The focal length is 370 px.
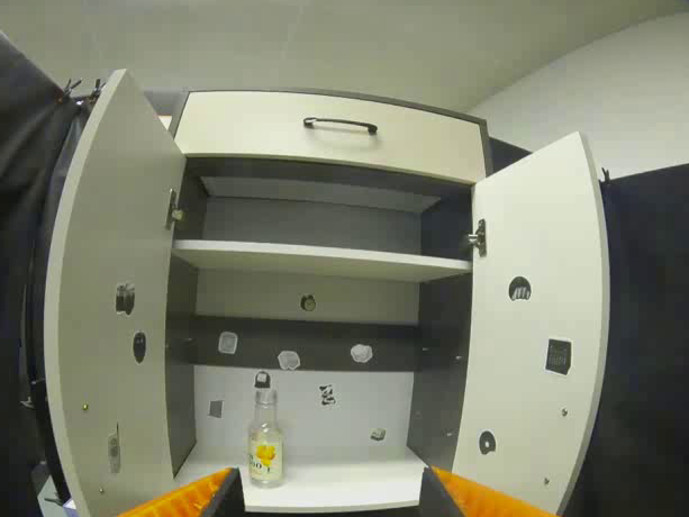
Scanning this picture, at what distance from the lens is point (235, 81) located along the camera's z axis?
2.087 meters

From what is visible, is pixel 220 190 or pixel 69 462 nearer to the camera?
pixel 69 462

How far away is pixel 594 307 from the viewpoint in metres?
0.289

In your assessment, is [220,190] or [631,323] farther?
[631,323]

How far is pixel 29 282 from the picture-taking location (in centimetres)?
58.8

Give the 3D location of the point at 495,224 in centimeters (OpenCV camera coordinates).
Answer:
(21.6, -6.3, 48.9)

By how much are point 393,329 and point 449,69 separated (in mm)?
1995

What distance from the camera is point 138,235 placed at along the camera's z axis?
0.351 m

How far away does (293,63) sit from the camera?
1.941 m

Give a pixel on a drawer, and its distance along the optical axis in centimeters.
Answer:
(333,132), 52.5 centimeters

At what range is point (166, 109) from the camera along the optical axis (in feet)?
2.585

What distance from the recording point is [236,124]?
50.1cm

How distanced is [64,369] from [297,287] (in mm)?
552

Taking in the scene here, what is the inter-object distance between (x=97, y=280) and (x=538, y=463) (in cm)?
49.5

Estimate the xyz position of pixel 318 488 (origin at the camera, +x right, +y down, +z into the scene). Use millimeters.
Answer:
(-41, 437, 490)

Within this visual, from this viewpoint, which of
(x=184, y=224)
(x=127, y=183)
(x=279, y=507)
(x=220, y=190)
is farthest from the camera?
(x=220, y=190)

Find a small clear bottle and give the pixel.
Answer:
[265, 447]

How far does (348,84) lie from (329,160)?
2.014 meters

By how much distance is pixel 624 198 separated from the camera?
1.028 meters
